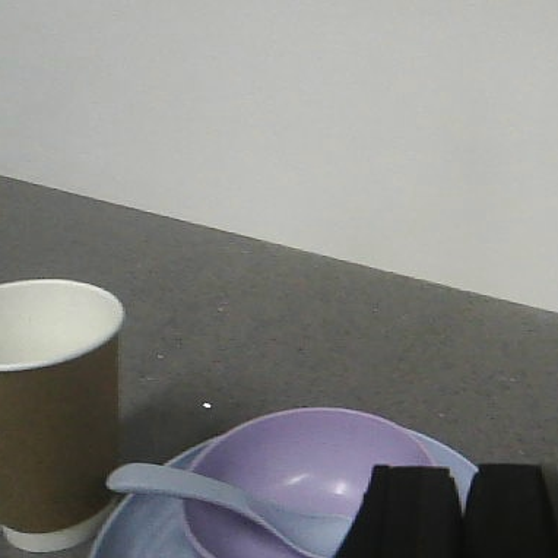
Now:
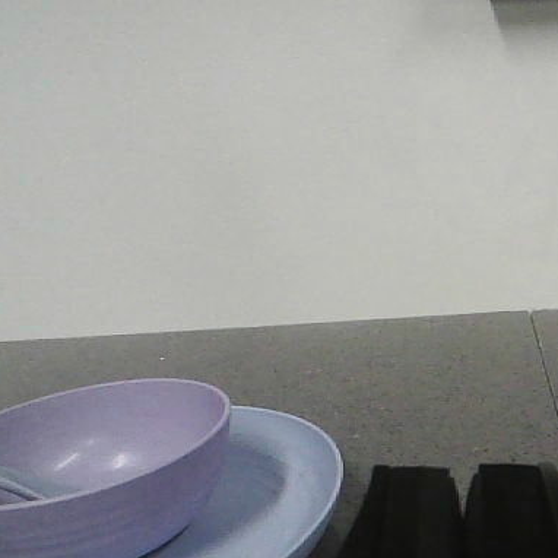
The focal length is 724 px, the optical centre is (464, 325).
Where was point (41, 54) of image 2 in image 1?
out of view
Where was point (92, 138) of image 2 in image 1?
[360, 75]
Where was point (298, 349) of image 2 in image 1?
[497, 340]
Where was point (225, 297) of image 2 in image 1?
[441, 254]
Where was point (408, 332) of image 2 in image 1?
out of view
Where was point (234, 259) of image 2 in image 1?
[459, 222]
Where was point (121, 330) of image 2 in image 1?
[344, 255]
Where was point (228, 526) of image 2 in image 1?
out of view
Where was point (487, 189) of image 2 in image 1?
out of view
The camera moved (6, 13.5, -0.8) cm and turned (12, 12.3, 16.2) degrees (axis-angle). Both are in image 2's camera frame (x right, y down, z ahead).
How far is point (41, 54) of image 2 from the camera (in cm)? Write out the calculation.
Same point in image 1: out of view, so can't triangulate
Depth ~ 64.6 cm
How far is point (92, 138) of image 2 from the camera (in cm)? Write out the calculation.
Same point in image 1: (360, 75)
Lens distortion: small
Without the rotation = (360, 75) rotated by (-12, -12.3, -16.2) degrees = (157, 285)
Disparity in y = 285 - 138 = 147 px
Pixels from centre = 285 - 325 = -40 px
Depth = (focal length * move down - pixels from centre * move ahead) / disparity = (724 * 13.5 - (-40) * (-0.8)) / 147 = (9774 - 32) / 147 = 9742 / 147 = 66.3 cm
